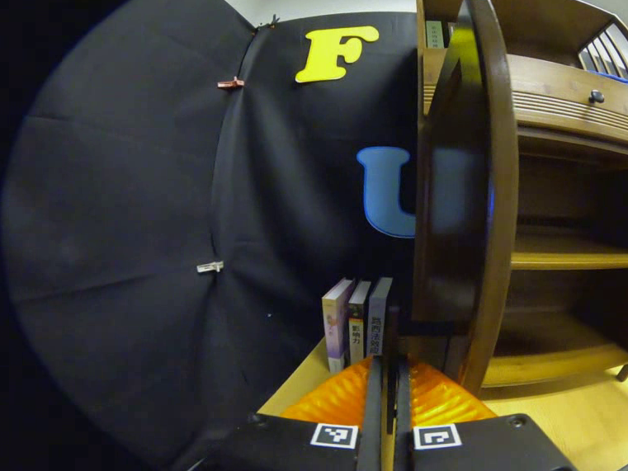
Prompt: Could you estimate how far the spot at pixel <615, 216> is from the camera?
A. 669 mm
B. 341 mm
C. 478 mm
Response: B

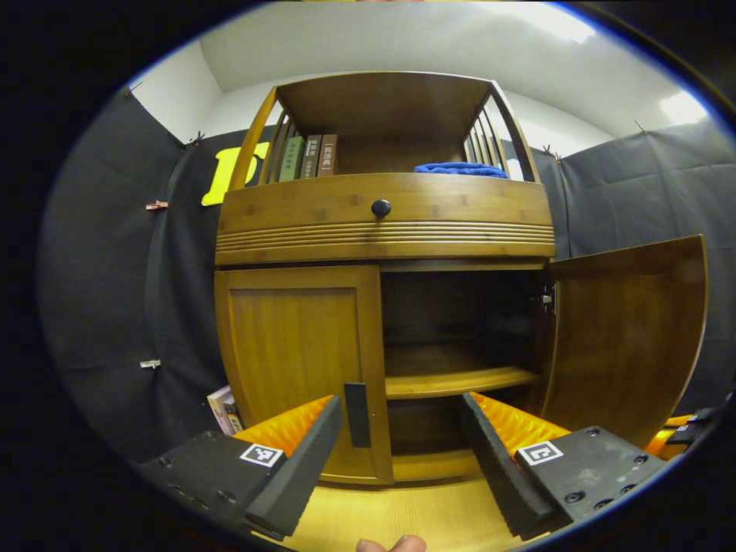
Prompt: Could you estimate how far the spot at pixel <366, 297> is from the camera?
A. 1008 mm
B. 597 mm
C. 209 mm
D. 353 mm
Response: D

